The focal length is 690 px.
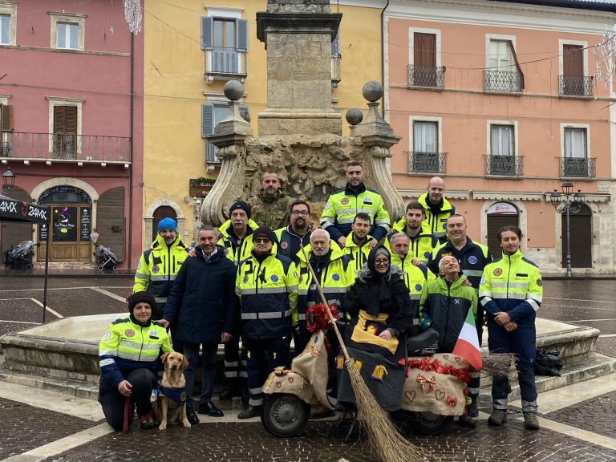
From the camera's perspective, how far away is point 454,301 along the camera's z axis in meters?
5.62

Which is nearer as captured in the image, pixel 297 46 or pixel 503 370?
pixel 503 370

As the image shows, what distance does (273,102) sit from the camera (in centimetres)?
927

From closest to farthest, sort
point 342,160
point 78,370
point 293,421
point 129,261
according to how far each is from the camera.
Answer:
point 293,421
point 78,370
point 342,160
point 129,261

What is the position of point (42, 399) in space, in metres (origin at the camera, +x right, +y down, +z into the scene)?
(-2.44, 1.55, 6.37)

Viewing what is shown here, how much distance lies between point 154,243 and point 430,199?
2782 millimetres

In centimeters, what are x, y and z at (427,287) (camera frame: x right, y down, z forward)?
(99, 47, 572)

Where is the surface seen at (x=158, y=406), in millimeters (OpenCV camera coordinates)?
(-1191, 1396, 5512)

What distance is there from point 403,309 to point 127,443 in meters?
2.26

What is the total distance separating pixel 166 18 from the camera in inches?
1121

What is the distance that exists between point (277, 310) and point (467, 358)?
5.11ft

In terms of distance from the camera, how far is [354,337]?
204 inches

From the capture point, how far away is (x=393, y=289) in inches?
204

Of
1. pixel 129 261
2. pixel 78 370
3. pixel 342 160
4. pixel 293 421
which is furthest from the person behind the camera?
pixel 129 261

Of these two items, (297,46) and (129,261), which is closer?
(297,46)

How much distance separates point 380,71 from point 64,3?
525 inches

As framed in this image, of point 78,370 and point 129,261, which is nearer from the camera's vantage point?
point 78,370

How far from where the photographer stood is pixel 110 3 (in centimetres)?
2828

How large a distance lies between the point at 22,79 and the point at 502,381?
26.4 meters

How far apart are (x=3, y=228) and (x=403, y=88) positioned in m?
17.5

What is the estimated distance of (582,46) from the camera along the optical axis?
31625mm

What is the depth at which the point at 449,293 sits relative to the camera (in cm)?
561

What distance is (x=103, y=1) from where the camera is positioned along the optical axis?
92.6 ft
